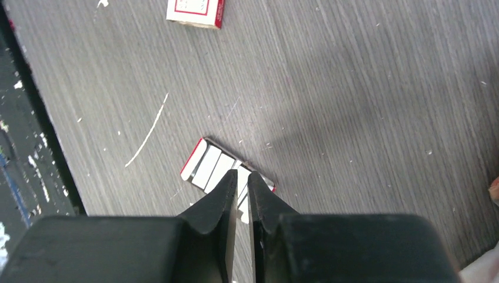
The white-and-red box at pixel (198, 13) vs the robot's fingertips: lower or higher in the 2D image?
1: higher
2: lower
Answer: 1
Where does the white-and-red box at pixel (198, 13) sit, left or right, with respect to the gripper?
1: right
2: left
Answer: 2
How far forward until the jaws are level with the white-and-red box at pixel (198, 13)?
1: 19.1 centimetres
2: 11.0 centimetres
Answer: 2
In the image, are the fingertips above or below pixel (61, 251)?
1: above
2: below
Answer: 1
